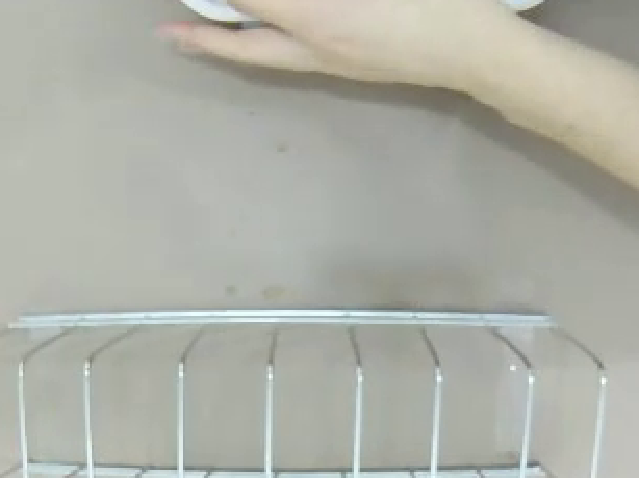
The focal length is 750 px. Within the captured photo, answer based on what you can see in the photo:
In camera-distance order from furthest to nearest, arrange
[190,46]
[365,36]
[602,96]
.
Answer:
[190,46] → [365,36] → [602,96]

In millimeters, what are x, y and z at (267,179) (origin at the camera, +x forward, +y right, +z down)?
(408, -28, -32)

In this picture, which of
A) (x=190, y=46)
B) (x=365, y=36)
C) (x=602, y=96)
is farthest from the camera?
(x=190, y=46)

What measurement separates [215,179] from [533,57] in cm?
18.3

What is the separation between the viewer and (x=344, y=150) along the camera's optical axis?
408 mm

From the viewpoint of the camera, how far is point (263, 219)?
16.08 inches

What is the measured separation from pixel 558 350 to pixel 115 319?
0.810 feet

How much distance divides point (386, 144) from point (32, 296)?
0.214 metres

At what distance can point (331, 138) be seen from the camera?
0.408 metres

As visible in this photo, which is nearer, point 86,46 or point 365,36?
point 365,36

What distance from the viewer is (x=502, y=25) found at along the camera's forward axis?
0.313m

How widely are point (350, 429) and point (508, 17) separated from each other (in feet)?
0.758

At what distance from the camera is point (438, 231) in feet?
1.338

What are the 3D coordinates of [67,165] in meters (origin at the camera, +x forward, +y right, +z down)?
(0.409, -0.140, -0.044)

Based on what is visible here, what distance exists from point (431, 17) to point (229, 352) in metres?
0.206

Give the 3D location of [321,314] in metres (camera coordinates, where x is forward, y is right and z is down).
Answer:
(0.405, 0.001, 0.040)

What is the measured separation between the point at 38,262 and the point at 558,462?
318 millimetres

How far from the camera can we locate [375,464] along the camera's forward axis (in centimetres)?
40.8

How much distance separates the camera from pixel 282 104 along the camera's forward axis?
0.408 metres

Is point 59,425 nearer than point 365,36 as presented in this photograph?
No

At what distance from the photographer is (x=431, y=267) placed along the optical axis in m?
0.408

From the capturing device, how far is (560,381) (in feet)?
1.337
